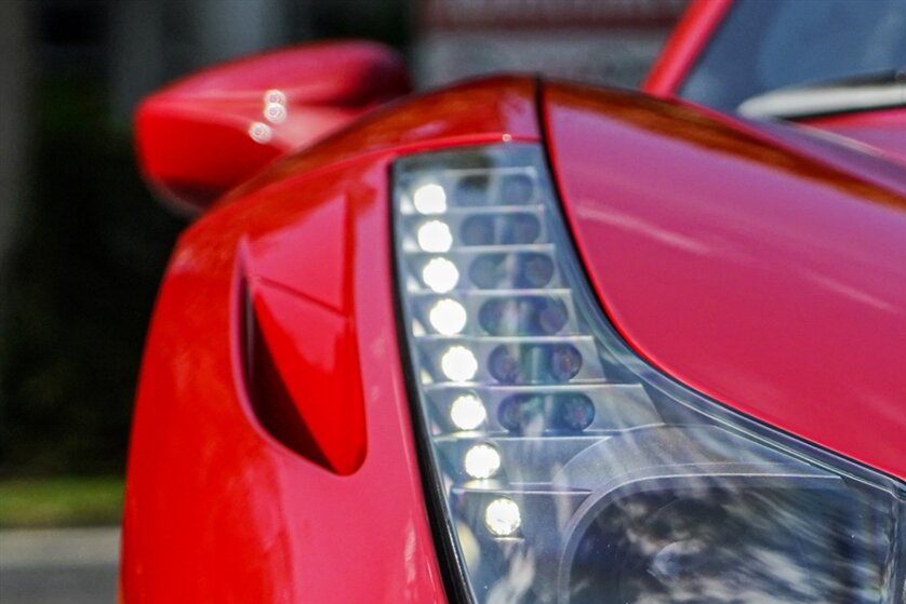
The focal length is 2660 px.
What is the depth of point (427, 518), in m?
1.544
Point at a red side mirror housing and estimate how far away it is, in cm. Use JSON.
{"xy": [256, 113], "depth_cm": 251.1}
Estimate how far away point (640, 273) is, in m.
1.649
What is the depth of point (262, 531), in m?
1.573
